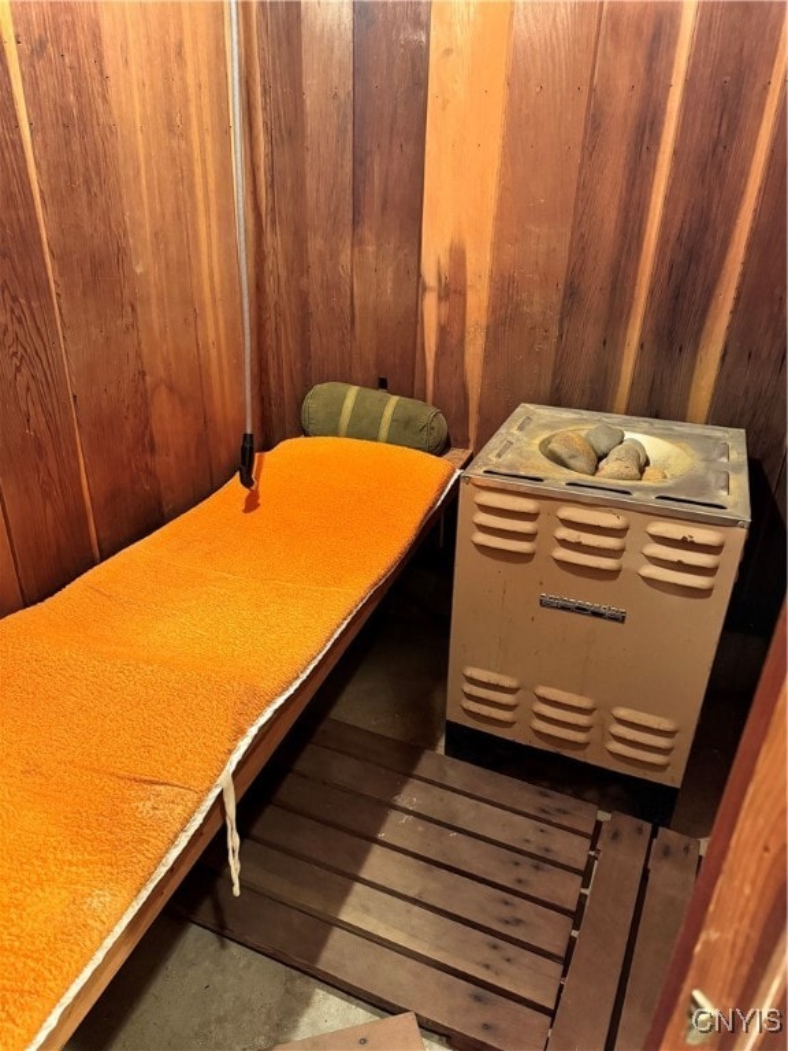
**i need the depth for the green rolled bolster pillow
[metres] Reply in plain English.**
I'd estimate 2.46 m.

**I need the actual distance from the green rolled bolster pillow seen at (372, 416) to the sauna heater seen at (595, 591), not the on-screen one. [metres] Reply in plain English.**
Around 0.85 m, point to point.

**Let me know the depth of the sauna heater. [metres] Reply in plain English.**
Estimated at 1.87 m.

**Find the distance between pixel (330, 513) and the camera. [metres] Reply in plain English.**
The camera is 2.17 m from pixel (330, 513).

